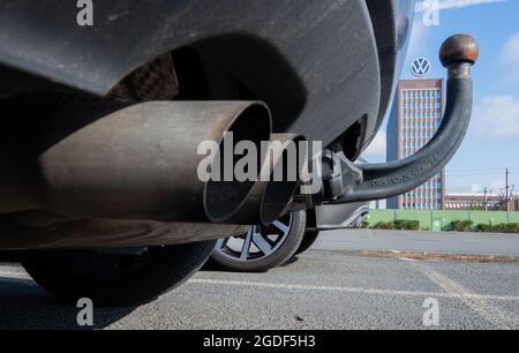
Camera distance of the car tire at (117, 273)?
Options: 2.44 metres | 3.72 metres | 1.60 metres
2.44 metres

